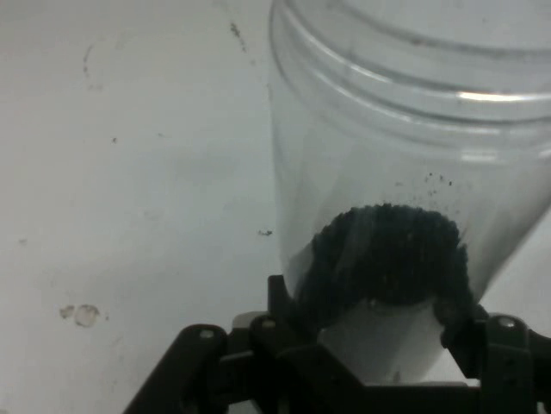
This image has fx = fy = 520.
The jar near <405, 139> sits 0.322 metres from the camera.
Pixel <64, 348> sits 0.258 metres from the camera.
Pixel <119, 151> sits 0.338 metres from the camera.
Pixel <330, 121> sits 0.335 metres from the camera.
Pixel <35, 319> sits 0.269 metres from the camera.
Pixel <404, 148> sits 0.318 metres from the camera.
